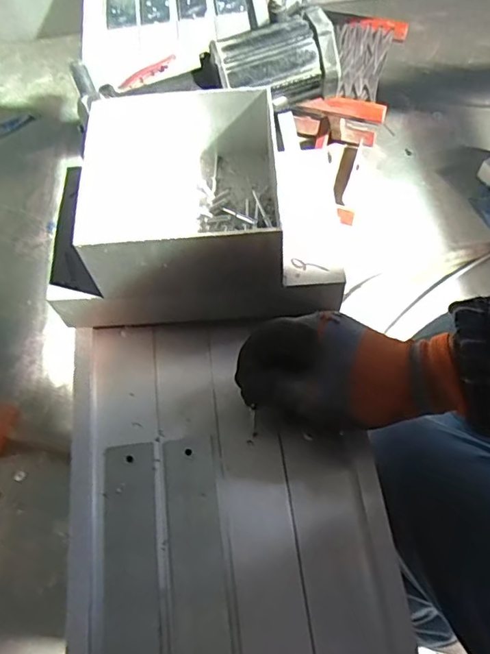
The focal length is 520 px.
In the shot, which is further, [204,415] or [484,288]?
[484,288]

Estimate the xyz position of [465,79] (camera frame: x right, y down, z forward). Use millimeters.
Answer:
(617, -692, 1469)

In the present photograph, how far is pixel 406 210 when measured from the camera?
1.255 metres

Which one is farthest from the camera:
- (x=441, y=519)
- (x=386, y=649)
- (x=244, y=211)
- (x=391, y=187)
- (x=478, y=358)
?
(x=391, y=187)

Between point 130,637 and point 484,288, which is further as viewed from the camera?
point 484,288

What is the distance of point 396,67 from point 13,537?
1.506m

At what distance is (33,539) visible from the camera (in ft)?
3.216

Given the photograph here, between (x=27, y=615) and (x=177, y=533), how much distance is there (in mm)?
703

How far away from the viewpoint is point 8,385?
44.53 inches

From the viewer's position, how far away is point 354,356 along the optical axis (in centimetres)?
35.9

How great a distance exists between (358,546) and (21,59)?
5.871 ft

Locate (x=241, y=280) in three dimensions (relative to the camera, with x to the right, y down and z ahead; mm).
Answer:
(-3, -38, 425)

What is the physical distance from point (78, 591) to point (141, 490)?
0.271 feet

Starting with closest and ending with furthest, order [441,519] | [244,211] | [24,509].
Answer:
1. [441,519]
2. [244,211]
3. [24,509]

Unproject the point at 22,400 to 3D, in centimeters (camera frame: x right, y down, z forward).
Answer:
(-47.1, 15.5, 111.1)

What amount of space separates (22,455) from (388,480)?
0.846 m

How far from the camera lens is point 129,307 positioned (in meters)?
0.456

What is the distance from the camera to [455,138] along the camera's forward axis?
137.3 cm

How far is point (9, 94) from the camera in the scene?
1.570 meters

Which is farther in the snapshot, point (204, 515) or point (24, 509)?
point (24, 509)

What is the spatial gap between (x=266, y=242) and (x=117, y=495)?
232mm

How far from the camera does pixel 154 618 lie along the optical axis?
38.3cm

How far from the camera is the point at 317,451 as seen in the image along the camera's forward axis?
1.404ft
